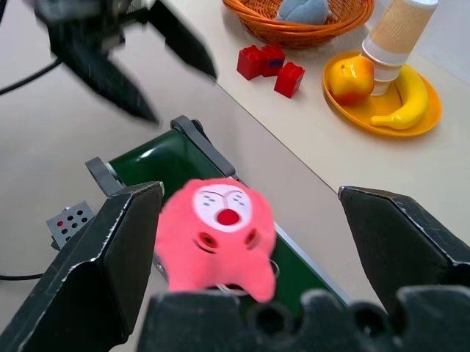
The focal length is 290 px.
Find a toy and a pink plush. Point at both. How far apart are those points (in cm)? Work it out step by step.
Toy: pixel (289, 77), depth ≈ 43.0 cm
Pink plush: pixel (216, 232), depth ≈ 20.8 cm
Offset in the image plane ≈ 20.9 cm
Depth offset = 43.0 - 20.8 = 22.2 cm
Straight-line distance = √(offset in the image plane² + depth offset²) = √(20.9² + 22.2²) = 30.5 cm
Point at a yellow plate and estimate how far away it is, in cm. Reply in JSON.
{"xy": [384, 104], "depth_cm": 46.4}
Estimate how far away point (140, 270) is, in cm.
7.7
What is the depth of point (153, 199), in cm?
9.1
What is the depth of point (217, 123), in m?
0.411
